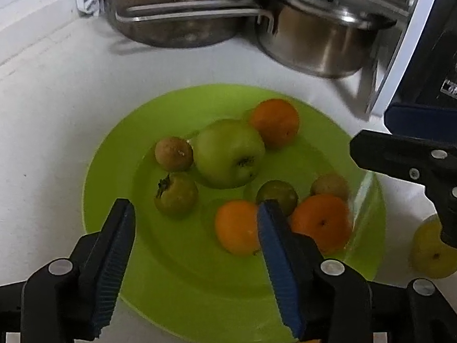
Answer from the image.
Operator: From the camera's view, does putting your hand on the right side of the yellow-green fruit at column 432, row 248 and pushing move the yellow-green fruit at column 432, row 248 toward the green apple? Return JSON.
Robot: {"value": "yes"}
Operator: If the aim is to nudge the green apple so it ends up nearer the yellow-green fruit at column 432, row 248, should the gripper contact the green apple on its right or left side from the camera's perspective? Return JSON.
Robot: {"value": "left"}
Operator: Which is safer from a crop that removes the top part of the photo, the green apple or the yellow-green fruit at column 432, row 248? Return JSON.
Robot: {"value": "the yellow-green fruit"}
